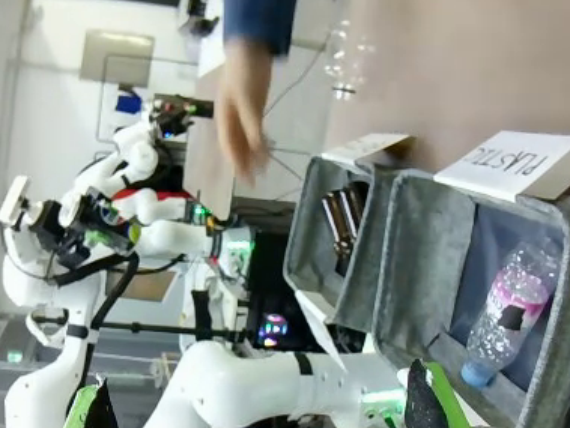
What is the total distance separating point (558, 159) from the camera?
0.42 meters

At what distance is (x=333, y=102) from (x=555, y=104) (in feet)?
1.97

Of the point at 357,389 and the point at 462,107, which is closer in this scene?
the point at 462,107

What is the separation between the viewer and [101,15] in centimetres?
560.9

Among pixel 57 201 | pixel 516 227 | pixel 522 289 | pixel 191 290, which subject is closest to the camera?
pixel 522 289

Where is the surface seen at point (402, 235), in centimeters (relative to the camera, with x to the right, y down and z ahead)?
(13.7, 2.3, 63.2)

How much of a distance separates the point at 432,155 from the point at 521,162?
27.2 centimetres

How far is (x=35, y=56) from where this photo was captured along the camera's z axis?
542.7 cm

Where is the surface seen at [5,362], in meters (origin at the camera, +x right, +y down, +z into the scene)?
(-2.714, 1.424, 4.706)

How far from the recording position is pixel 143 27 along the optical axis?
576.2cm

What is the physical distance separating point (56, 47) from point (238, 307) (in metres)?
4.75

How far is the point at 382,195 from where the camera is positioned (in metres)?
0.68

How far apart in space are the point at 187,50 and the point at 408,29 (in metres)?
5.48

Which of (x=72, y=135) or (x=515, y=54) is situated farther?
(x=72, y=135)

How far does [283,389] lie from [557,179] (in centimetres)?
60.7

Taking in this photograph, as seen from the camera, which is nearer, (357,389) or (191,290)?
(357,389)

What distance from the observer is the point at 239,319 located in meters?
1.99

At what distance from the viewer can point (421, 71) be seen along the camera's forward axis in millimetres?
763

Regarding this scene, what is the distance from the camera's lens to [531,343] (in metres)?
0.51

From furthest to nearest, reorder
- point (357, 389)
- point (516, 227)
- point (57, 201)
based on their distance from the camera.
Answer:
point (357, 389), point (57, 201), point (516, 227)

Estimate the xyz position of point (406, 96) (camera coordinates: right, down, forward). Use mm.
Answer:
(185, -178, 805)

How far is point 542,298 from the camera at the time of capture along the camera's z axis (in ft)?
1.54

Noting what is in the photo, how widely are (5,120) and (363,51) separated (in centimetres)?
538.5
